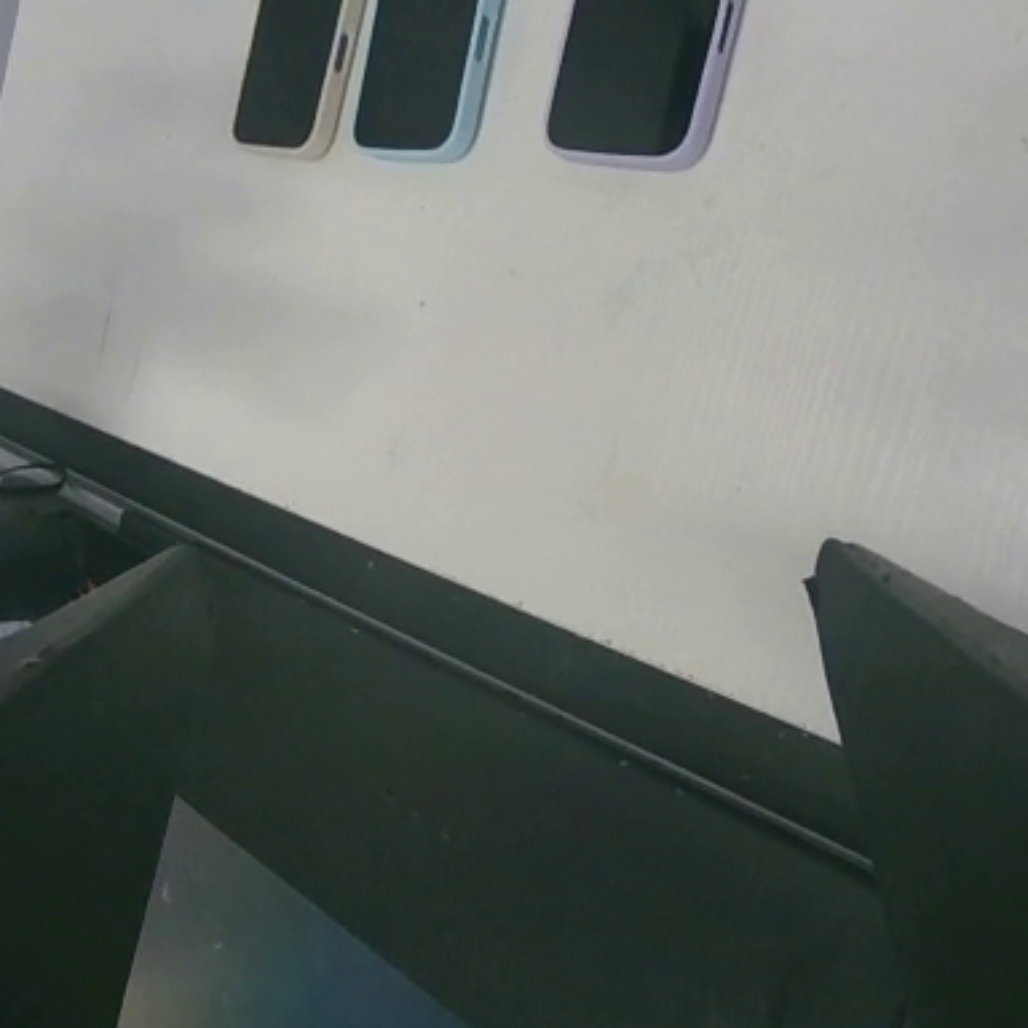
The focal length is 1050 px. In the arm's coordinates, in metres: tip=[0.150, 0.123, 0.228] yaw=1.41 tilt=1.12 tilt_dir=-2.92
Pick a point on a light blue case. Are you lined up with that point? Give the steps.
Light blue case: at (485, 28)
Where the gripper would land if lowered vertically: (954, 555)
Offset right in the image: about -0.183 m
Offset up in the image: about 0.229 m
Image right, in the arm's axes = (cos(yaw), sin(yaw)) = (cos(1.41), sin(1.41)) = (0.160, 0.987)
Image up, in the arm's axes = (-sin(yaw), cos(yaw)) = (-0.987, 0.160)
Move = offset right * image right + offset up * image up = -0.183 * (0.160, 0.987) + 0.229 * (-0.987, 0.160) = (-0.255, -0.144) m
Goal = tip + move = (0.150, 0.123) + (-0.255, -0.144) = (-0.105, -0.021) m
Length of the move = sqrt((-0.255)^2 + (-0.144)^2) = 0.293 m
Lined up (within 0.02 m)? 0.293 >= 0.02, so no
